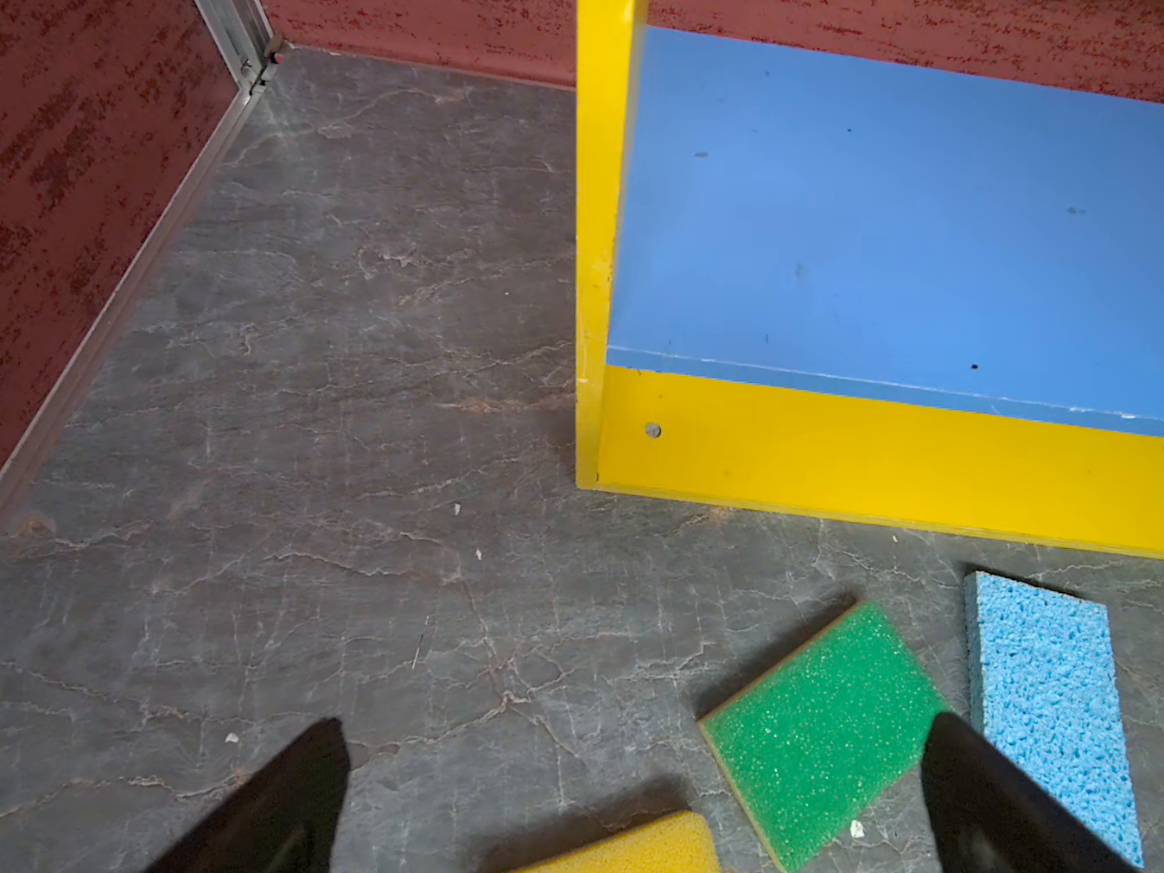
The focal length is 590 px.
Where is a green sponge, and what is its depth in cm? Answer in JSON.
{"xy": [822, 732], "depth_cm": 28.8}
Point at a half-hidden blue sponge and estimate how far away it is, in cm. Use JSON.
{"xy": [1040, 634], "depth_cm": 32.4}
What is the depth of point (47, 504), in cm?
32.2
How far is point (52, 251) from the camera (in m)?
0.390
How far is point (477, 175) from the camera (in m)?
0.460
